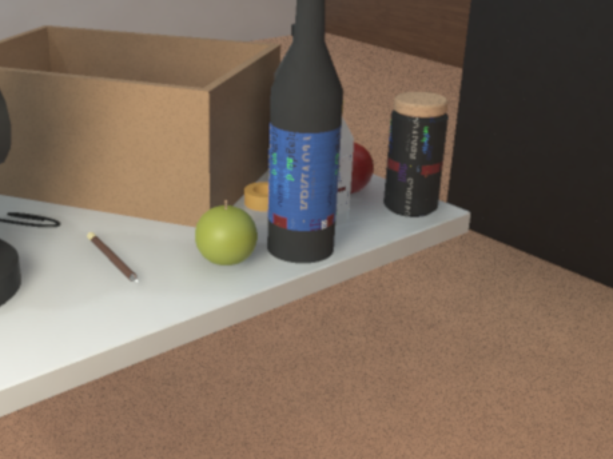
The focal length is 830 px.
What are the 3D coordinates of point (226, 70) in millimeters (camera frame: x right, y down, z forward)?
(-114, -227, 1169)

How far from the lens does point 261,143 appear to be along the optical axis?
1127 millimetres

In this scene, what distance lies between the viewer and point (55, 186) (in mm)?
1027

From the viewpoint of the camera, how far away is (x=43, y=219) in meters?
0.99

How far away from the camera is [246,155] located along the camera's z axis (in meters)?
1.07

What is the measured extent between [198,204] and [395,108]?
10.33 inches

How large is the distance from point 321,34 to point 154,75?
43.7cm

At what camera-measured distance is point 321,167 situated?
87.4cm

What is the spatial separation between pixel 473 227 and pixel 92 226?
1.71 meters

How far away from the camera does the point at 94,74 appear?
1.23 metres

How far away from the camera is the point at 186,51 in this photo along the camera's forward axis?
1174 mm

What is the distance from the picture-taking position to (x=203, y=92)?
918 millimetres

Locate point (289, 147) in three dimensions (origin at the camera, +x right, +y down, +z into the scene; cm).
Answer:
(-1.8, -8.6, 86.4)

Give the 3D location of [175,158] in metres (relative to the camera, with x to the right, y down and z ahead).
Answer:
(-0.153, -0.084, 0.961)

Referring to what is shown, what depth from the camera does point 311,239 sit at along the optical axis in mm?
907
